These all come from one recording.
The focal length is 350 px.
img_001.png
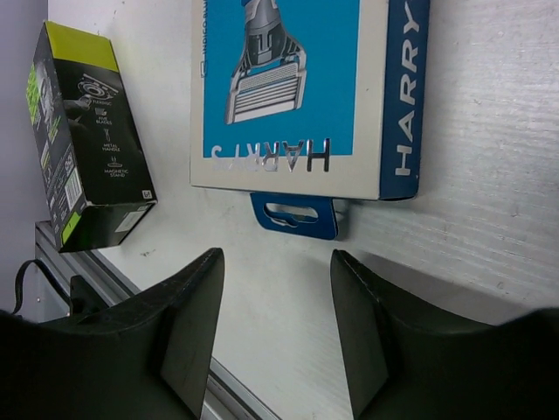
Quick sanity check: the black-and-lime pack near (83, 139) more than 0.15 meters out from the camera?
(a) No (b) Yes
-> b
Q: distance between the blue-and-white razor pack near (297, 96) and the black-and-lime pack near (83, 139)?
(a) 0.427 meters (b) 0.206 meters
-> b
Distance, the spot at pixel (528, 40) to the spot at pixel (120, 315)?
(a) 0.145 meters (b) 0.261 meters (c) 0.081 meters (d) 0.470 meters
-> a
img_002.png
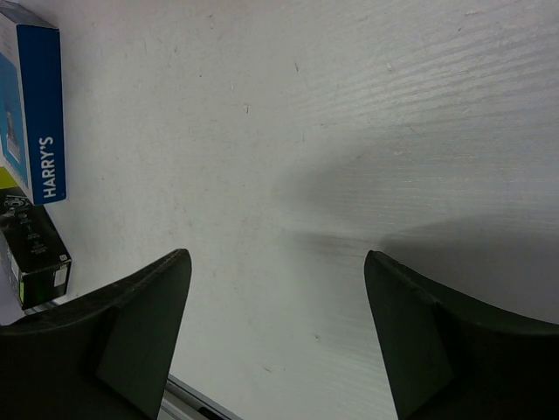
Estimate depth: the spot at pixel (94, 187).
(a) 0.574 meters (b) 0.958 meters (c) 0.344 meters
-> c
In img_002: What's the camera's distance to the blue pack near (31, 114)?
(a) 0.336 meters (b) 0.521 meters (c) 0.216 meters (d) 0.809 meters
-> a
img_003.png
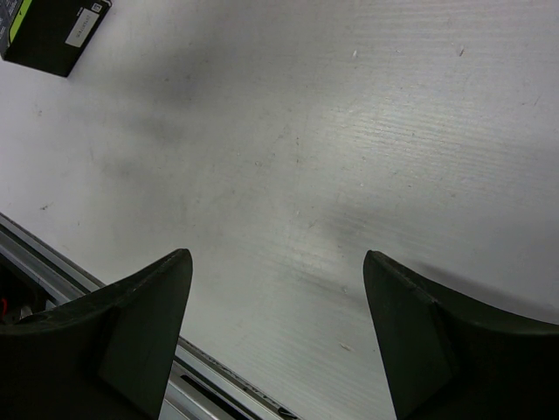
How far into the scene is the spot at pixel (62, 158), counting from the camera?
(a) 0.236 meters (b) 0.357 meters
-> b
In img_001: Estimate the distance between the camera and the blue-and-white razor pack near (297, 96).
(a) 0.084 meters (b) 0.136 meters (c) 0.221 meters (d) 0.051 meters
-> b
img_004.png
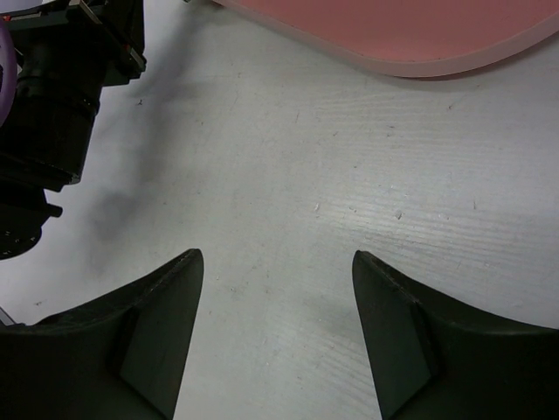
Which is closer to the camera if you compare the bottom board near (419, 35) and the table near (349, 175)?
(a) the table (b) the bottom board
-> b
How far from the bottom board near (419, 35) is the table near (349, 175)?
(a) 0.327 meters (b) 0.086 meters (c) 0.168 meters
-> b
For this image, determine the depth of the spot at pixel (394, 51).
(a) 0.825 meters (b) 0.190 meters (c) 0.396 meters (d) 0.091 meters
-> b
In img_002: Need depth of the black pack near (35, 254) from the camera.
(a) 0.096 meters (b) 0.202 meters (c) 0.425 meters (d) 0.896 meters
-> c
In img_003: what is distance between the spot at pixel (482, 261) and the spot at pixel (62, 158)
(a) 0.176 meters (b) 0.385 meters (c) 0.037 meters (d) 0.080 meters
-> b
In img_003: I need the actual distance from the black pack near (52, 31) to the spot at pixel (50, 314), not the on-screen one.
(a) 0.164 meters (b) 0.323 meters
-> b
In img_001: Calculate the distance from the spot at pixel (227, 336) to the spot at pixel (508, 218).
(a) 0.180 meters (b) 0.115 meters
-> a
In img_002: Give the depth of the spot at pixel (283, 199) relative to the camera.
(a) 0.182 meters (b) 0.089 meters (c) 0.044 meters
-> a
